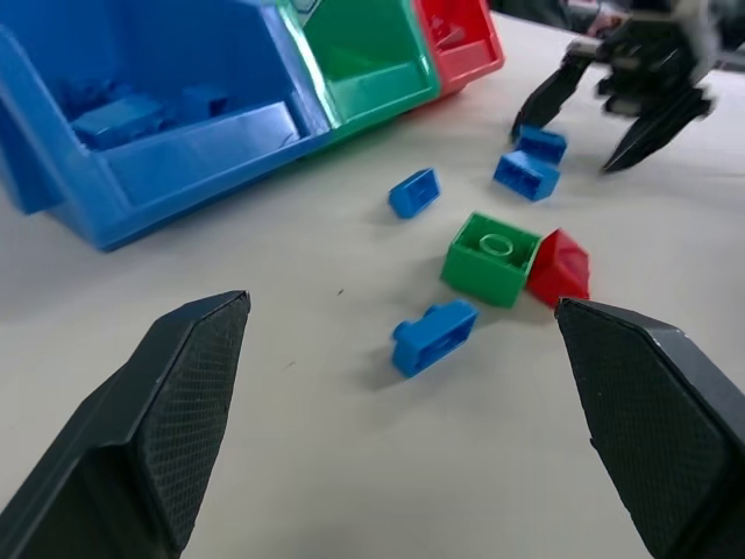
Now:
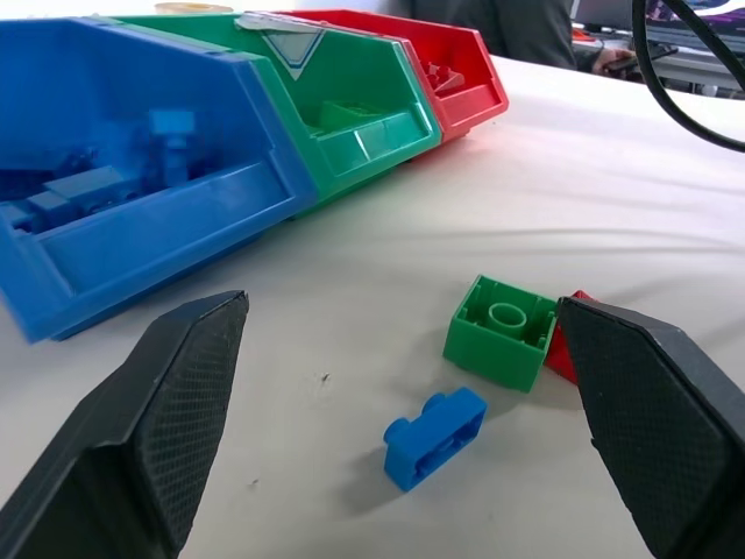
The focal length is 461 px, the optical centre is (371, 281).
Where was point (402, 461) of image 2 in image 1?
[407, 352]
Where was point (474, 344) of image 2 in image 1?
[468, 267]
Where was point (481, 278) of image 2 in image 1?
[474, 216]
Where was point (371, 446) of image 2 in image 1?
[382, 343]
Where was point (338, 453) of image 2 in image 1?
[354, 347]
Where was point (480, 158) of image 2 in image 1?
[475, 111]
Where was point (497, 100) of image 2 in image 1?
[494, 57]
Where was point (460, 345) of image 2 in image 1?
[455, 269]
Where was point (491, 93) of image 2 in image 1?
[489, 50]
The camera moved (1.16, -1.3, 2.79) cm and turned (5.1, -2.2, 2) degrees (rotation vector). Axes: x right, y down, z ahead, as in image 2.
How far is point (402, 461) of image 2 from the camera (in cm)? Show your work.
Match in image 1: (407, 352)
Lens distortion: small
With the camera's turn undone = (407, 352) rotated by (-5.1, 2.2, -2) degrees = (429, 393)
Shift in y = 393 - 461 = -68 px
Pixels from centre = 393 - 281 = 112 px
Depth = (focal length * move down - pixels from centre * move ahead) / shift = (461 * (-1.3) - 112 * 2.79) / (-68) = (-599.3 - 312.48) / (-68) = -911.78 / (-68) = 13.4 cm
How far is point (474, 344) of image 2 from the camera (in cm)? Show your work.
Match in image 1: (468, 267)
Lens distortion: small
With the camera's turn undone = (468, 267) rotated by (-5.1, 2.2, -2) degrees = (487, 304)
Shift in y = 304 - 344 = -40 px
Pixels from centre = 304 - 281 = 23 px
Depth = (focal length * move down - pixels from centre * move ahead) / shift = (461 * (-1.3) - 23 * 2.79) / (-40) = (-599.3 - 64.17) / (-40) = -663.47 / (-40) = 16.6 cm
